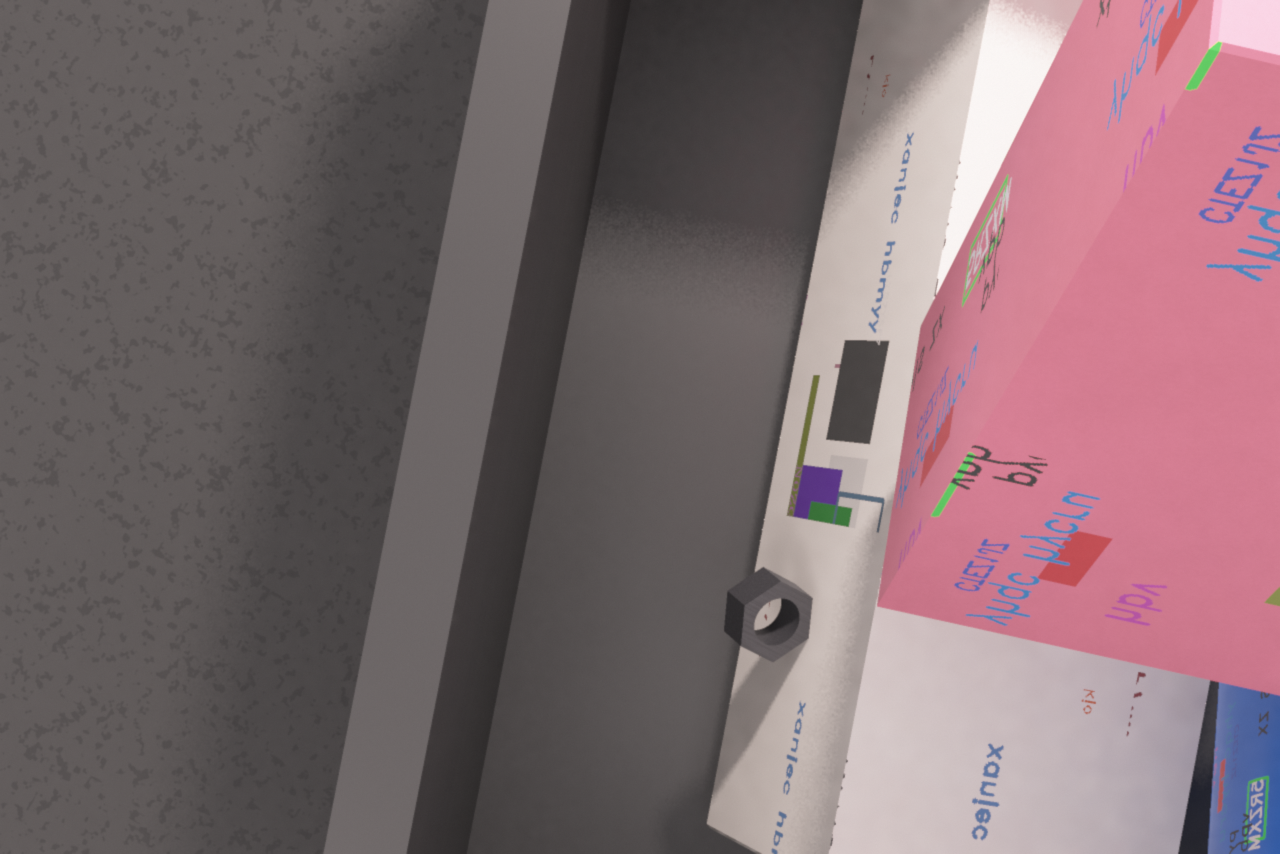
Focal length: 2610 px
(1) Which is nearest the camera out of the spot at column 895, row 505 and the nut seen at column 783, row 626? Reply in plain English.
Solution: Out of the spot at column 895, row 505 and the nut seen at column 783, row 626, closest to the camera is the spot at column 895, row 505.
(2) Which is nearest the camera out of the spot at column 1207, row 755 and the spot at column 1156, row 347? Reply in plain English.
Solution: Out of the spot at column 1207, row 755 and the spot at column 1156, row 347, closest to the camera is the spot at column 1156, row 347.
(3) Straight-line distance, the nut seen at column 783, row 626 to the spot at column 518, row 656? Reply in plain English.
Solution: Measured point to point, the nut seen at column 783, row 626 and the spot at column 518, row 656 are 0.086 meters apart.
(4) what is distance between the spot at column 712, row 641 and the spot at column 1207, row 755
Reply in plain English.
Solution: The spot at column 712, row 641 and the spot at column 1207, row 755 sit about 0.119 meters from each other.
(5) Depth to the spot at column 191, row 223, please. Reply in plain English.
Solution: The camera sees the spot at column 191, row 223 at a depth of 0.622 meters.
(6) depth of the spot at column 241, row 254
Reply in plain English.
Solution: From the viewpoint of this photo, the spot at column 241, row 254 is 0.621 meters away.
